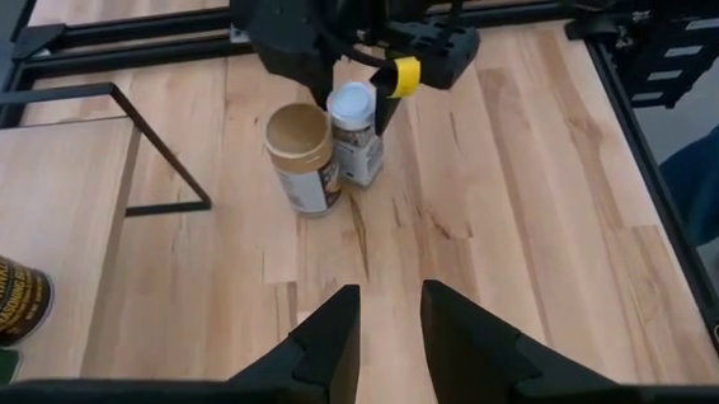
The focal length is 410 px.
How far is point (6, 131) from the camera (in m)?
0.318
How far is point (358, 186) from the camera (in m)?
0.444
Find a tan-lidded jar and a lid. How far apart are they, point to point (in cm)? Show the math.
Tan-lidded jar: pixel (299, 148), depth ≈ 33.9 cm
Lid: pixel (349, 103), depth ≈ 35.6 cm
Difference across the image ≈ 5.9 cm
Depth difference = 35.6 − 33.9 = 1.7 cm
Total distance = √(difference across the image² + depth difference²) = √(5.9² + 1.7²) = 6.1 cm
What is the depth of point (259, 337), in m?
0.385
